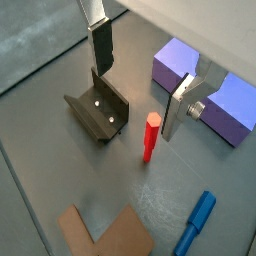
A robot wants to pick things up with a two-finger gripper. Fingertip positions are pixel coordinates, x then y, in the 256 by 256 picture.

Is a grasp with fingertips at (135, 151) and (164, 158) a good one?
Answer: No

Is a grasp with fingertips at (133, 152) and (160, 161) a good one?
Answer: No

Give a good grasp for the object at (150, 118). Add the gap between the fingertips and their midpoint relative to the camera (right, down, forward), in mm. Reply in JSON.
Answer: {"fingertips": [[139, 129], [163, 138]], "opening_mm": 42, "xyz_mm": [44, 8, 262]}

